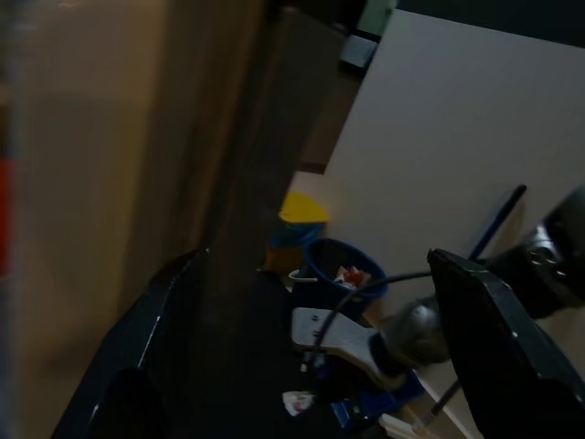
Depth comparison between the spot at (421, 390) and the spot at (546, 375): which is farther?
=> The spot at (421, 390).
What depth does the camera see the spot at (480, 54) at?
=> 85.7 centimetres.
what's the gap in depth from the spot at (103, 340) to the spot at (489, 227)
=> 76.6 centimetres.
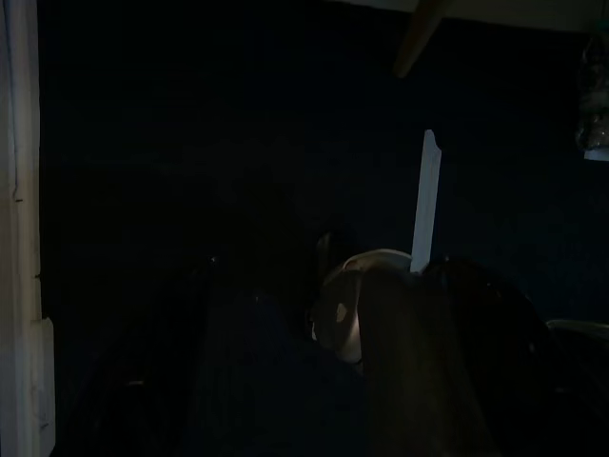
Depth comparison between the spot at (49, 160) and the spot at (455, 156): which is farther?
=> The spot at (455, 156).
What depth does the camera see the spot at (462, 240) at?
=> 62.8 centimetres.
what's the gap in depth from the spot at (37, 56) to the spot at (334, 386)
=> 10.5 centimetres.
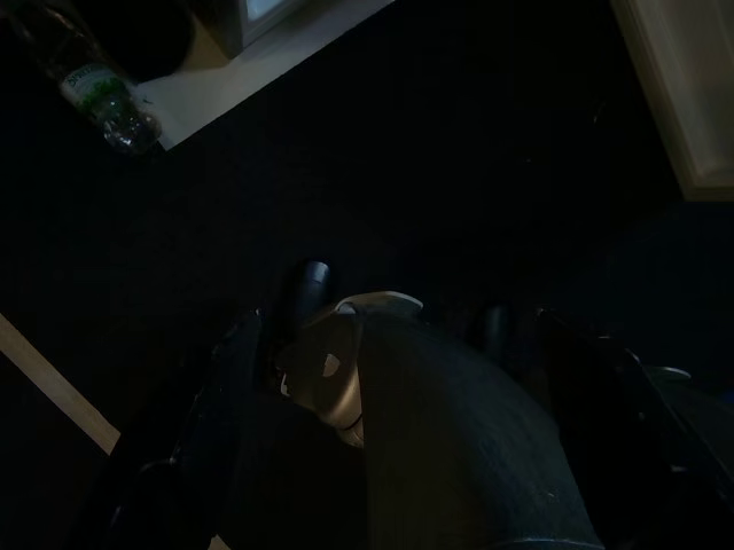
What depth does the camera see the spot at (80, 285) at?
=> 54.1 centimetres.
